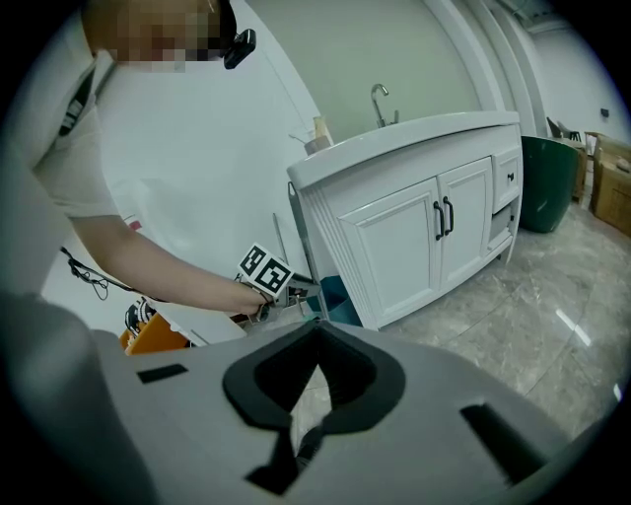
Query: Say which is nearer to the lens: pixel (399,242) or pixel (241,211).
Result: pixel (399,242)
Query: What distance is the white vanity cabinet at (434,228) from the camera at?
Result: about 0.379m
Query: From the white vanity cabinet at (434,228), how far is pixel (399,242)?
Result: about 0.125m
